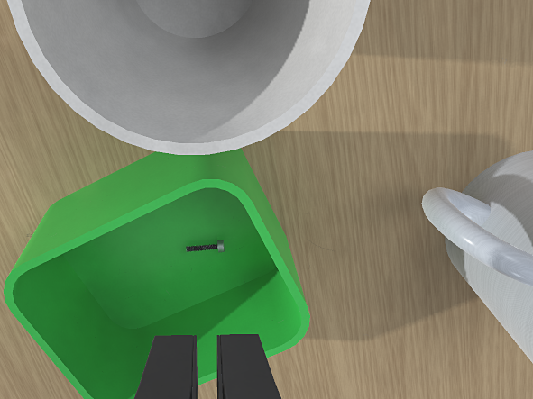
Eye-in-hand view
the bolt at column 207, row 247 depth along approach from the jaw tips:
11.0 cm
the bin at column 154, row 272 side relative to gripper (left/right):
Left
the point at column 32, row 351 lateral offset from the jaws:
9.0 cm to the left
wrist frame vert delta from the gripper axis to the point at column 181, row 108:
5.1 cm up
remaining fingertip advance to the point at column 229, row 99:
4.4 cm
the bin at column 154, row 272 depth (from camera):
25.4 cm
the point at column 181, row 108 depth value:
14.6 cm
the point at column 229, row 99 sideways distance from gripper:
0.7 cm to the right
